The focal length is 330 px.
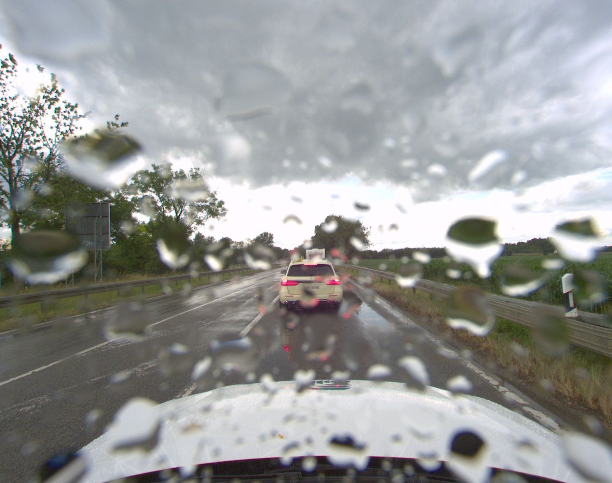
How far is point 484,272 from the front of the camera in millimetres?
20908

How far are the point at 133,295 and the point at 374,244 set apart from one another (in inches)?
2259

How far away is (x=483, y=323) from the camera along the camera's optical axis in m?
6.29

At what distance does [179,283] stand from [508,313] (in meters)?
21.2

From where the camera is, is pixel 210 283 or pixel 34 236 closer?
pixel 210 283

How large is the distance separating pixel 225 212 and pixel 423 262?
21.7 metres

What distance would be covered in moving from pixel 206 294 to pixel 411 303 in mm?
9966

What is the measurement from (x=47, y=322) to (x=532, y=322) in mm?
11439

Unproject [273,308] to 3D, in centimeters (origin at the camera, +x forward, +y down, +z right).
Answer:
(1011, 202, -98)

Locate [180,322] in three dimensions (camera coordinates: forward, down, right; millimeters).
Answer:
(8330, 1994, -3134)

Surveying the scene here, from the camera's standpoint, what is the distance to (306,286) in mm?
8914

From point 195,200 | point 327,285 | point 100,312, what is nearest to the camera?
point 327,285

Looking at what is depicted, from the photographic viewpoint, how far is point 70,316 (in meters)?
10.2

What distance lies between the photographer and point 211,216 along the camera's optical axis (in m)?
35.5

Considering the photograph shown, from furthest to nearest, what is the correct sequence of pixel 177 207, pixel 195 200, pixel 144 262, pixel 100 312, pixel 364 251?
pixel 364 251, pixel 144 262, pixel 177 207, pixel 195 200, pixel 100 312

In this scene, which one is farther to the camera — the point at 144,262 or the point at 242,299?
the point at 144,262

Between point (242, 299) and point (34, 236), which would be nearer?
point (242, 299)

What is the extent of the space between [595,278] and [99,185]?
24.5 meters

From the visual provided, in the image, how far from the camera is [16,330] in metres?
8.15

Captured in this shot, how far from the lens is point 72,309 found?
39.2 feet

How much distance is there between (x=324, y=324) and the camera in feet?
28.1

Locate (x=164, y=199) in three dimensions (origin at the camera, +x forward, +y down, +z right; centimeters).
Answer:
(3097, -377, -1287)

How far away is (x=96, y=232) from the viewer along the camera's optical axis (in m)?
19.7
